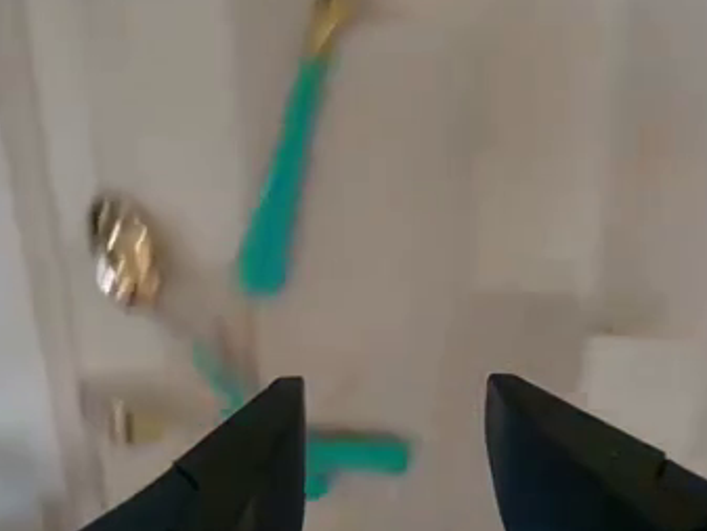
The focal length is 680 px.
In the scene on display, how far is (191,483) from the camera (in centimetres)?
7.0

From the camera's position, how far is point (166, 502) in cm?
6.6

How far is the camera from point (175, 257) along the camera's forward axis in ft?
0.992

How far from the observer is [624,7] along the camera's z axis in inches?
9.07

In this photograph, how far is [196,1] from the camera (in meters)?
0.265

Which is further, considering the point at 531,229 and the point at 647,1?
the point at 531,229

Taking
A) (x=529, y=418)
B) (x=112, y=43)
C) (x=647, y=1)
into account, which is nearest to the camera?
(x=529, y=418)

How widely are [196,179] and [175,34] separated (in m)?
0.057

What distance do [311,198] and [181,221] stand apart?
0.200ft

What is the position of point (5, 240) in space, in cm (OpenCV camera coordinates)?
(-16.7, -1.2, 32.4)

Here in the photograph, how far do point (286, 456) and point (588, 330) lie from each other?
20.6 cm

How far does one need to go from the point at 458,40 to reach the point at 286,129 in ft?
0.240

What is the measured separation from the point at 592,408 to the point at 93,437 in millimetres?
245

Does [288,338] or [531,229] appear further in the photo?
[288,338]

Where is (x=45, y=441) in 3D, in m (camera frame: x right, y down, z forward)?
(-0.166, 0.095, 0.358)

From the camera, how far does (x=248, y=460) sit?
0.075 metres

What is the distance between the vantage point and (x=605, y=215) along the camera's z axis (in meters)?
0.251

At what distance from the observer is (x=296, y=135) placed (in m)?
0.271

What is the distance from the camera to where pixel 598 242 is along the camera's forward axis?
255mm

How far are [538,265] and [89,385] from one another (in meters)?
0.225

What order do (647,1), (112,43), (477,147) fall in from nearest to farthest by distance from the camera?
(647,1)
(477,147)
(112,43)

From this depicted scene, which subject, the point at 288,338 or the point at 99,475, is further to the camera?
the point at 99,475

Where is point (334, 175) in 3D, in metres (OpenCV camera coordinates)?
(-0.008, -0.035, 0.273)
